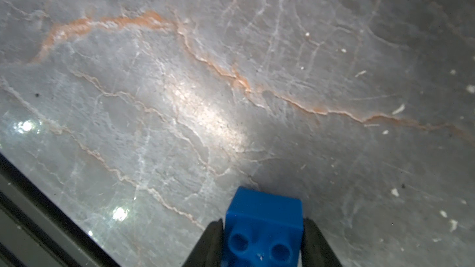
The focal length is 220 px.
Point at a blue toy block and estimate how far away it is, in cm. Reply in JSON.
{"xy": [263, 218], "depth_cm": 8.7}
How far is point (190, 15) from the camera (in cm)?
9.9
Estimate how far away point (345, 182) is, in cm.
10.0
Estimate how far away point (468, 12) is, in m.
0.084
